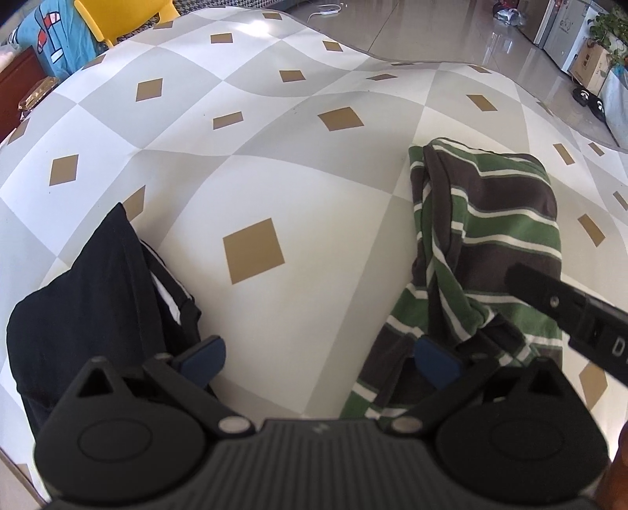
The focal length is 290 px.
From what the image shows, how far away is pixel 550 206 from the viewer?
0.204 m

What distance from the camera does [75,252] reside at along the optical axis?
25.4cm

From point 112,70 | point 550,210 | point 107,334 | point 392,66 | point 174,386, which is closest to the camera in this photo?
point 174,386

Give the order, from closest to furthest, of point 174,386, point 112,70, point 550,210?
point 174,386 < point 550,210 < point 112,70

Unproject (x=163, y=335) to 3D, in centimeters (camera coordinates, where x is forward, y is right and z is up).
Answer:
(16.9, -10.2, -4.2)

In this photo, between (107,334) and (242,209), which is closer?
(107,334)

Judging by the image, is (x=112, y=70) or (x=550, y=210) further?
(x=112, y=70)

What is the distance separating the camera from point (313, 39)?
0.514 metres

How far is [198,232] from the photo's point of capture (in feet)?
0.761

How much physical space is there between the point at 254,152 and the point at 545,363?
29.2cm

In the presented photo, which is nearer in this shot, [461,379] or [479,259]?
[461,379]

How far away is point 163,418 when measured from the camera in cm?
5.6

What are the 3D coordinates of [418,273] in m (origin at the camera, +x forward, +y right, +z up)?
(0.197, 0.069, -0.002)

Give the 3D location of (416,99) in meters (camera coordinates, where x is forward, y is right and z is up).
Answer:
(0.335, 0.131, 0.234)

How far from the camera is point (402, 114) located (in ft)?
1.035

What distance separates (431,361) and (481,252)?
0.120 meters

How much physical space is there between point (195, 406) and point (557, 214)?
37.5 cm

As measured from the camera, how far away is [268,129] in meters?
0.312

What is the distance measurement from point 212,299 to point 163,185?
0.508 ft

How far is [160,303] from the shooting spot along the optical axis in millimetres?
187

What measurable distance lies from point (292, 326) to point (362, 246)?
0.082 metres

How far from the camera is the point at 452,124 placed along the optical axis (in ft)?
1.044
